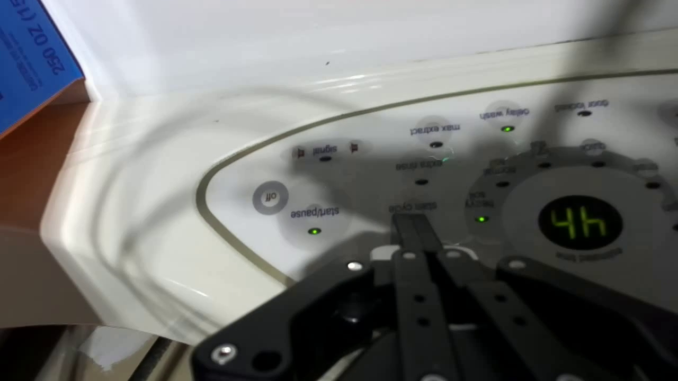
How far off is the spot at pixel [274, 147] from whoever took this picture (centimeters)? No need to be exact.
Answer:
About 21 cm
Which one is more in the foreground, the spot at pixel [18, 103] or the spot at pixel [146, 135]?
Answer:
The spot at pixel [18, 103]
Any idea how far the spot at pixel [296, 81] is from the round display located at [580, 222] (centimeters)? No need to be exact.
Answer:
About 16 cm
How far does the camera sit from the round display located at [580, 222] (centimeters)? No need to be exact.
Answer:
About 17 cm
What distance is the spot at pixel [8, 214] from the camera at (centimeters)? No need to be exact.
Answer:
About 21 cm
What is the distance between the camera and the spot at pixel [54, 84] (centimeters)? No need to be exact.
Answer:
About 21 cm
